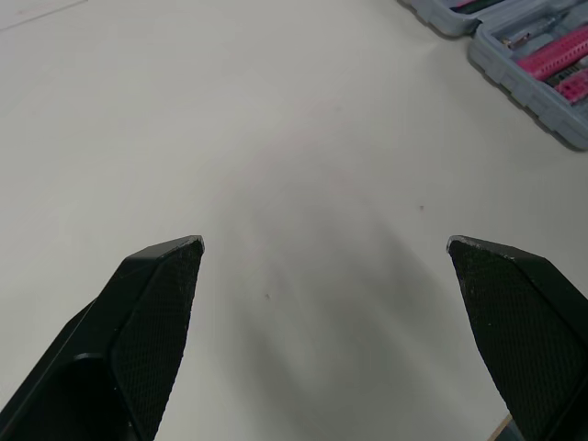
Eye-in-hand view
> So which is further, the surface at column 468, row 310 or the surface at column 367, row 214?
That's the surface at column 367, row 214.
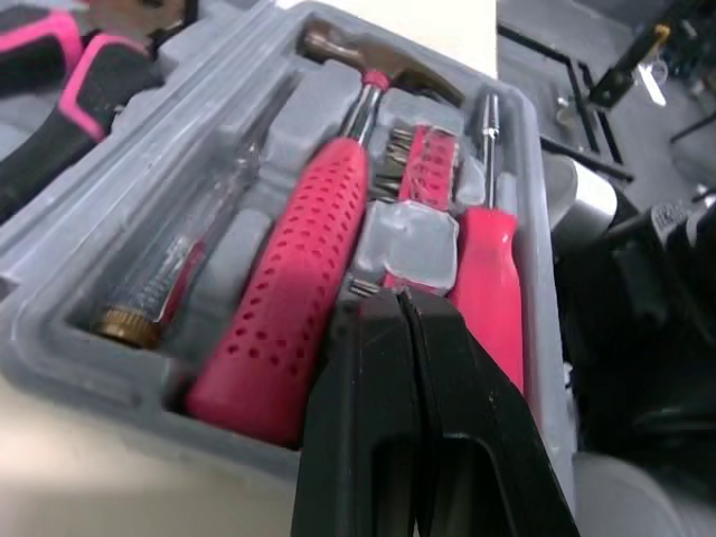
> So which is further, the surface at column 302, row 288 or the surface at column 93, row 510?
That's the surface at column 302, row 288.
